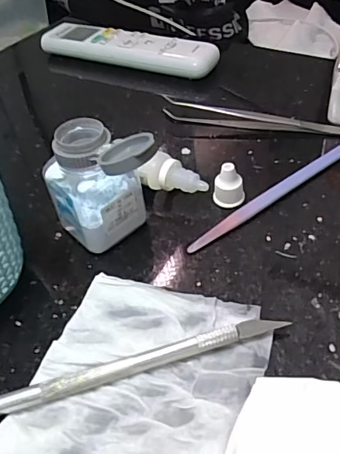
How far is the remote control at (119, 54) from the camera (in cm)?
43.3
